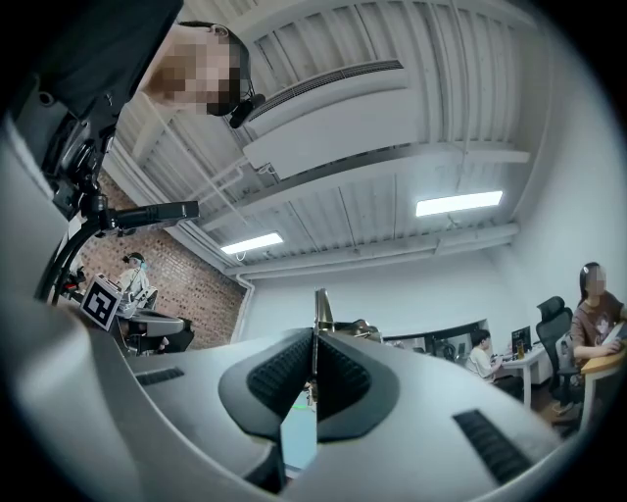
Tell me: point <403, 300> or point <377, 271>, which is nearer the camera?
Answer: I'd say point <403, 300>.
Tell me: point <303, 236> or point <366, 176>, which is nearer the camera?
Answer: I'd say point <366, 176>.
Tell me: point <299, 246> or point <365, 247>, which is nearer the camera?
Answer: I'd say point <365, 247>.
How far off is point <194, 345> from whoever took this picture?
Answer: It's about 182 centimetres away.
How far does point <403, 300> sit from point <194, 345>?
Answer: I get 347 centimetres.
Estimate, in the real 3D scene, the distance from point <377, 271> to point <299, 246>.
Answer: Around 146 centimetres, point to point.
